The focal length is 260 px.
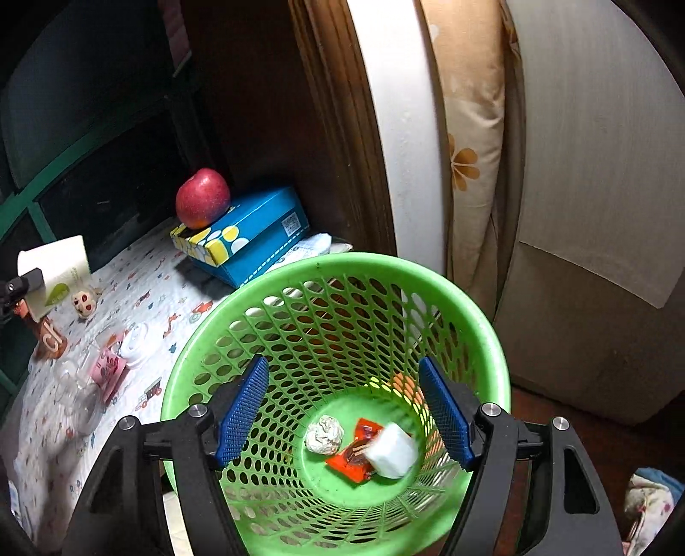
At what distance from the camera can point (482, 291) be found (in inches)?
29.64

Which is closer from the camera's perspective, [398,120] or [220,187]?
[220,187]

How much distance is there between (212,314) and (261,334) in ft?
0.20

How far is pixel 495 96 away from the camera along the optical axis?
31.9 cm

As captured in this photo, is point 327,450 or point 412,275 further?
point 327,450

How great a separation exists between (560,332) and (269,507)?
2.042ft

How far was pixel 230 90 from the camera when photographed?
11.99 inches

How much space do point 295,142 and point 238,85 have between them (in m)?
0.15

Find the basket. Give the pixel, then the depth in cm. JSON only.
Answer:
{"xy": [492, 342], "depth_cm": 15.4}

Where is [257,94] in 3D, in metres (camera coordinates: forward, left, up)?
(0.280, 0.118, 0.276)

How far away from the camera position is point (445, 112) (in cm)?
40.9

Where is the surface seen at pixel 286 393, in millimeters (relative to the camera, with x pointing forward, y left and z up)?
(328, 74, -136)

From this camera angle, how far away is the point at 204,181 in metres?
0.31

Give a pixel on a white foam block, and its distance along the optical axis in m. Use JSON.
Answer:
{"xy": [392, 449], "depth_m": 0.267}

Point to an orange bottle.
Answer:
[47,338]

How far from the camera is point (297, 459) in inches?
12.73

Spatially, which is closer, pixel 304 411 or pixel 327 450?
pixel 327 450

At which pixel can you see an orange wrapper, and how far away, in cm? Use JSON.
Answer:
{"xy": [351, 464], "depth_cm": 29.3}

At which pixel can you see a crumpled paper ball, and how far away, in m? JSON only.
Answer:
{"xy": [324, 434], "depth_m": 0.309}

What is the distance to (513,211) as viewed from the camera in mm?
573

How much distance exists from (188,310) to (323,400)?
0.25m

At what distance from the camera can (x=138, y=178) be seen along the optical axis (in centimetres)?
62.8
